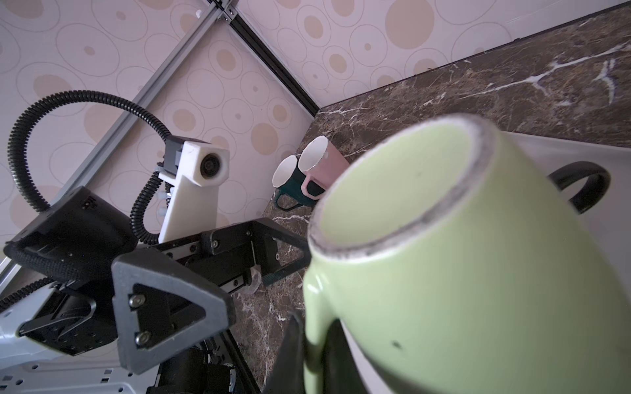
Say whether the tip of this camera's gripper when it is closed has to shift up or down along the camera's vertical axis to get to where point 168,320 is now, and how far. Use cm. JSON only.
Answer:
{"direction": "down", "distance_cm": 2.5}

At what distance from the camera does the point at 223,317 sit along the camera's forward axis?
0.371 ft

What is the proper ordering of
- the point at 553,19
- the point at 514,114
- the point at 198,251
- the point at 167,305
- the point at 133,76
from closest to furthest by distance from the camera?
the point at 167,305 → the point at 198,251 → the point at 514,114 → the point at 553,19 → the point at 133,76

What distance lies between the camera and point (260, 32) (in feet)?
2.294

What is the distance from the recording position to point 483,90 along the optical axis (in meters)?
0.384

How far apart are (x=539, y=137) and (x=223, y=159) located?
0.375 m

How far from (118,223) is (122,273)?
0.097m

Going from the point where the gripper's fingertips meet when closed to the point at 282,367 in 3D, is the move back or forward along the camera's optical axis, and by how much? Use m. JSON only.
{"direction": "back", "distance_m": 0.032}

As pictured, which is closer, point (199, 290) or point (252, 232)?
point (199, 290)

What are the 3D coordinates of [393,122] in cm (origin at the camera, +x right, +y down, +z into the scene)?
(17.8, -15.5, 50.6)

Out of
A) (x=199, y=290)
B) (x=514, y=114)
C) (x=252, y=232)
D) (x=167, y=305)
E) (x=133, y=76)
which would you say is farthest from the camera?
(x=133, y=76)

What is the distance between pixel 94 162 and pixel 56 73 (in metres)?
0.186

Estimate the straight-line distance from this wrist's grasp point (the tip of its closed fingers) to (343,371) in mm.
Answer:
35

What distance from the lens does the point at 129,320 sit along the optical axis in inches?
5.07

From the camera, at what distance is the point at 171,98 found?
1.999ft

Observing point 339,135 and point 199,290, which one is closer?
point 199,290

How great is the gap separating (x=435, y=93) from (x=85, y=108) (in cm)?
78.7

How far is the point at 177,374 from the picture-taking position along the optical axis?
1.195ft

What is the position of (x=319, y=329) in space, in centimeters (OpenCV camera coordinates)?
(0.1, 4.1, 7.1)

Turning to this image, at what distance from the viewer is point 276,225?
23.0cm

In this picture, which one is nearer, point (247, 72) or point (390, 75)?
point (390, 75)

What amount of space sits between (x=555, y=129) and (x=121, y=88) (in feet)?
2.790

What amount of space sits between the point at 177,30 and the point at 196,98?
168 mm

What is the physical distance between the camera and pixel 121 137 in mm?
537

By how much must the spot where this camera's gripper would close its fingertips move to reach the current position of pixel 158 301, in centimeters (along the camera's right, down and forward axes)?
(-9.8, 1.2, 4.3)

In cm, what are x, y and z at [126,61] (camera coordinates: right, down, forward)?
(-47.2, -31.1, 54.6)

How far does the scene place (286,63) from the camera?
2.494 ft
